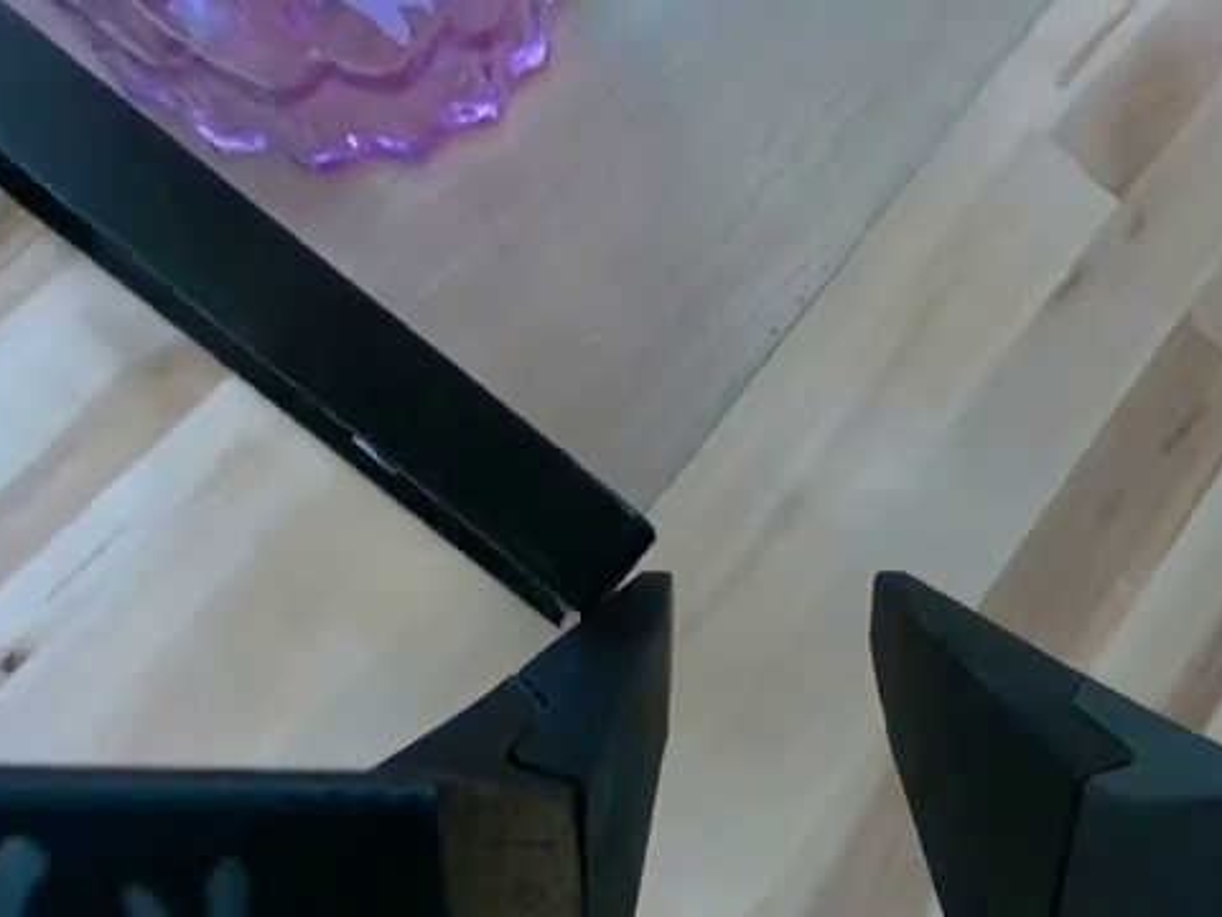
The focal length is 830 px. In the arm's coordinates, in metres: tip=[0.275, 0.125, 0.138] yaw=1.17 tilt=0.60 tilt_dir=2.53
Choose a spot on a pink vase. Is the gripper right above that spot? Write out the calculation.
Pink vase: at (322, 80)
Spot straight below the gripper: (673, 643)
Error right in the image: about -0.118 m
Error up in the image: about 0.179 m
Image right, in the arm's axes = (cos(yaw), sin(yaw)) = (cos(1.17), sin(1.17)) = (0.390, 0.921)
Image up, in the arm's axes = (-sin(yaw), cos(yaw)) = (-0.921, 0.390)
Move = error right * image right + error up * image up = -0.118 * (0.390, 0.921) + 0.179 * (-0.921, 0.390) = (-0.211, -0.039) m
New position = tip + move = (0.275, 0.125) + (-0.211, -0.039) = (0.064, 0.086) m
Distance to move = sqrt((-0.211)^2 + (-0.039)^2) = 0.215 m
Lined up (within 0.02 m)? 0.215 >= 0.02, so no
